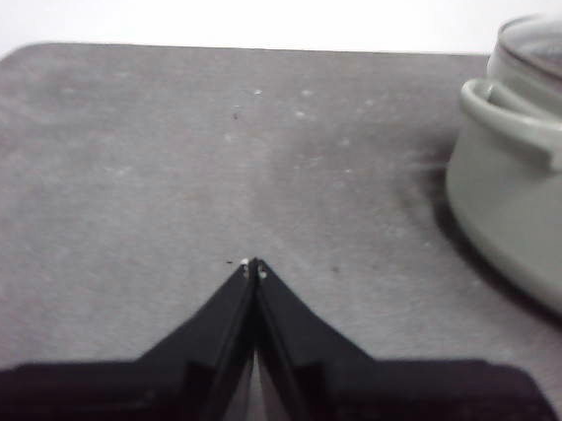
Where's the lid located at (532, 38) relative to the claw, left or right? My answer: right.
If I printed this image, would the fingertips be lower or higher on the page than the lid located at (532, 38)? In the image, the fingertips appear lower than the lid located at (532, 38).
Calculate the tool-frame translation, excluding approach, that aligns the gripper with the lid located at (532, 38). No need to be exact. You'd move 21cm right and 6cm up.
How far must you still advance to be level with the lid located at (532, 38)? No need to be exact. 23cm ahead.
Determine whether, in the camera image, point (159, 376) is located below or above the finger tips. In the camera image, point (159, 376) is below the finger tips.
